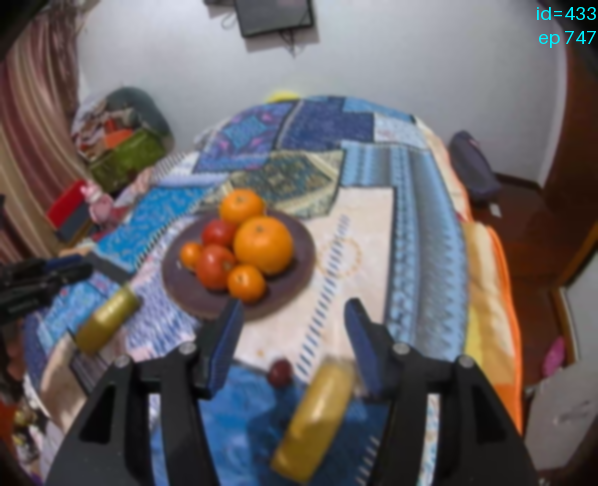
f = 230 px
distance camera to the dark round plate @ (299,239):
29.3 centimeters
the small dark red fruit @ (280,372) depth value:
17.5 centimeters
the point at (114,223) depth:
76.4 centimeters
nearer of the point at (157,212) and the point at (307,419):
the point at (307,419)
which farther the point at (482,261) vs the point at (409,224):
the point at (409,224)
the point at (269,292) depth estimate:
24.3 centimeters
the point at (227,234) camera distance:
26.8 centimeters
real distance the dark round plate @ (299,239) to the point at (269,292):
8.4 centimeters
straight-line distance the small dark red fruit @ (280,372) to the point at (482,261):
22.8 centimeters
